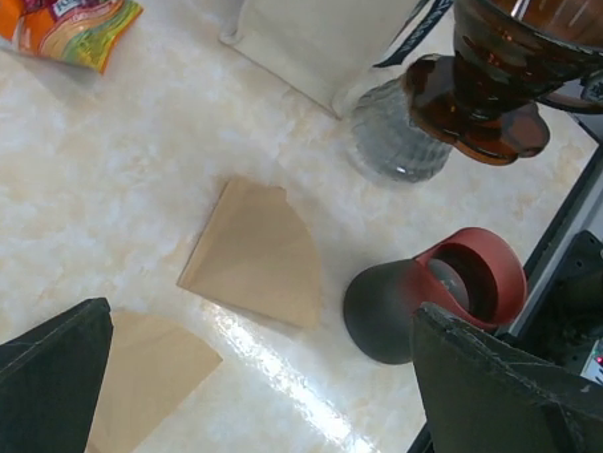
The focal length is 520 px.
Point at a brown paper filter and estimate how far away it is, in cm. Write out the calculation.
Location: (254, 262)
Opposite edges: (246, 308), (281, 189)
Apparent span = sqrt((281 - 246)**2 + (308 - 189)**2) = 124 px
Real span ~ 10.5 cm
Depth = focal length * real span / apparent span = 520 * 10.5 / 124 = 44.0 cm
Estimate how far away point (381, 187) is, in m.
0.521
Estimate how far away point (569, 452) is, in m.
0.072
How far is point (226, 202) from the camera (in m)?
0.456
